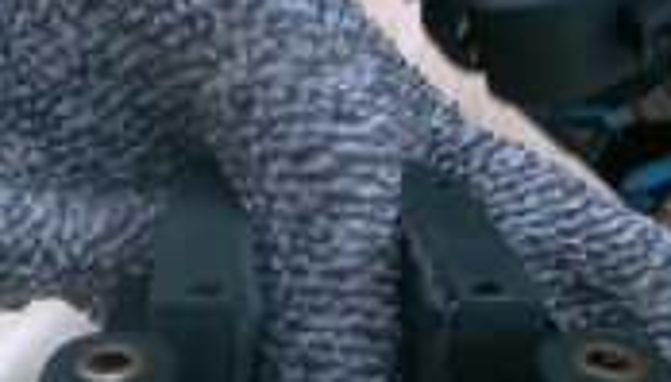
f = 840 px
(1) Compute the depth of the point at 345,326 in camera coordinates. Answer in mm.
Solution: about 83 mm
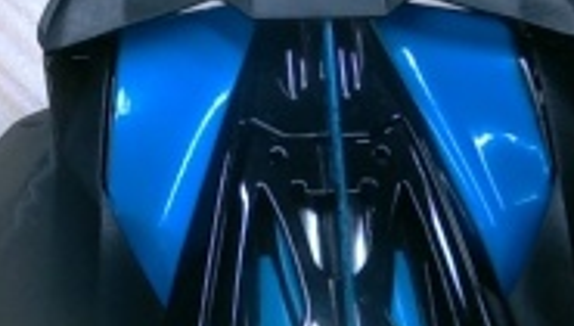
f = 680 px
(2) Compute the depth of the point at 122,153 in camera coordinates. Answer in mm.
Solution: about 74 mm
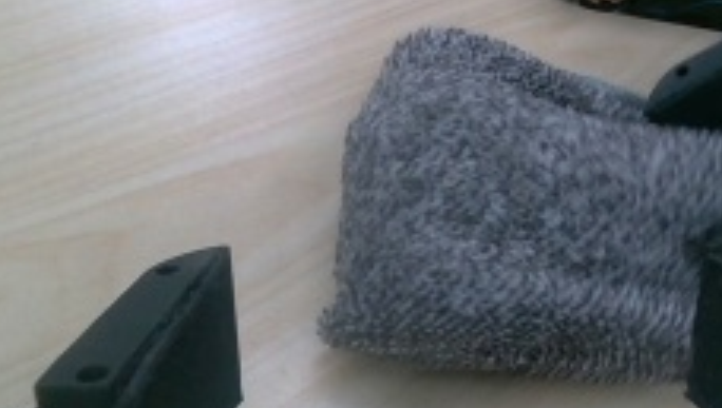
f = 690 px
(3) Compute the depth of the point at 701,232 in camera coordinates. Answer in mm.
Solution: about 152 mm
